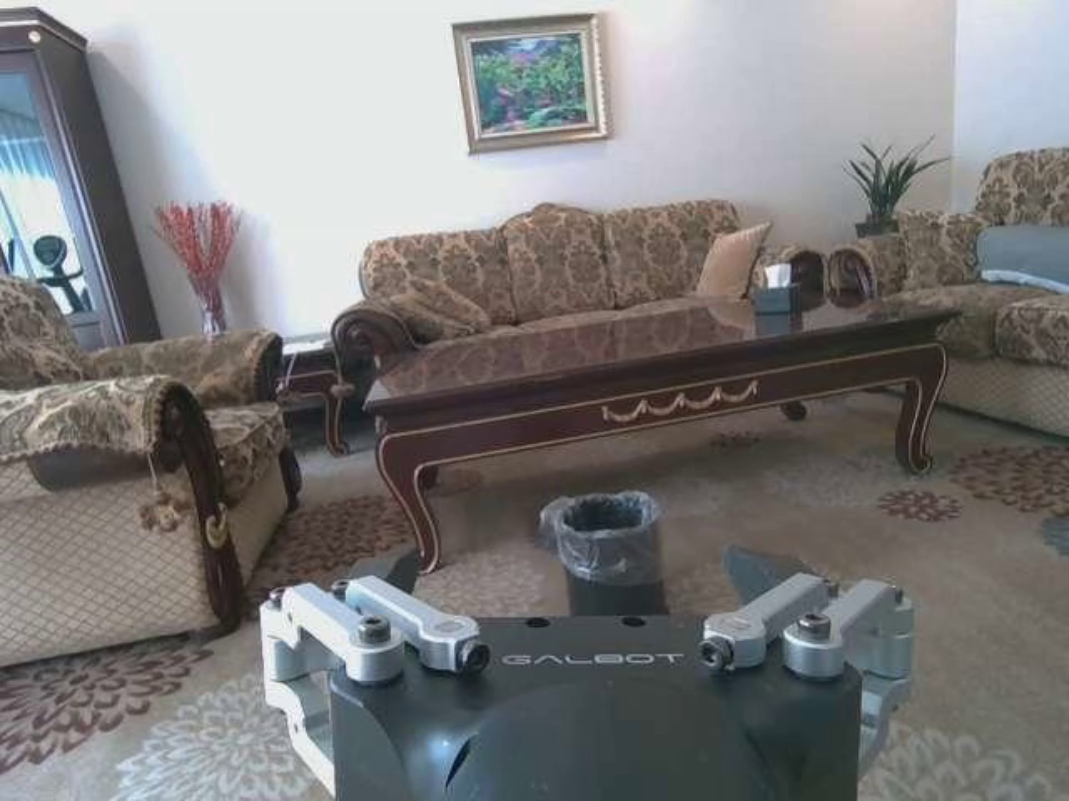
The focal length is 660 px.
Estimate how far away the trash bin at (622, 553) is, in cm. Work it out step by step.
Physical size ~ 20.8 cm
Opposite edges: (560, 559), (659, 551)
Size in the image = sqrt((659 - 560)**2 + (559 - 551)**2) = 99 px
Depth = focal length * physical size / size in the image = 660 * 20.8 / 99 = 138.7 cm
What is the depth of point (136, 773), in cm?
119.9
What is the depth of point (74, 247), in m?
3.12
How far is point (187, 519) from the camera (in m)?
1.54
